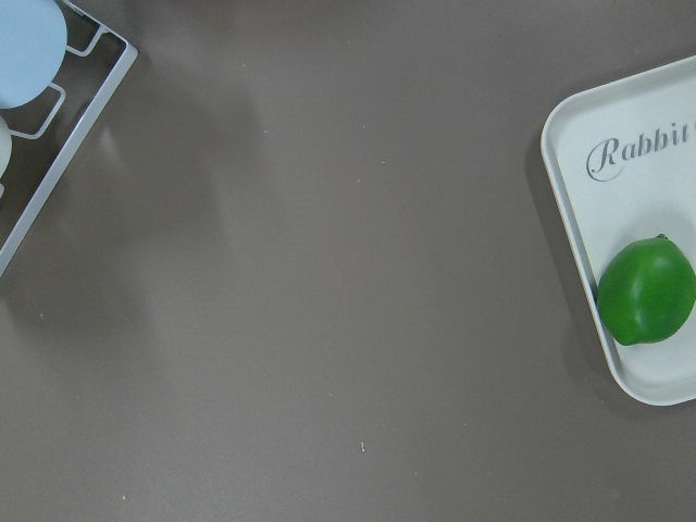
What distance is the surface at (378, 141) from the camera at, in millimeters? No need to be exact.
I'd estimate 367 millimeters.
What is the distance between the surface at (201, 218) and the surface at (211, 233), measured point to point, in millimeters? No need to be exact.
Around 14 millimeters.
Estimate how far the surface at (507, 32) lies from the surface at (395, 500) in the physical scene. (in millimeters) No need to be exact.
I get 347 millimeters.
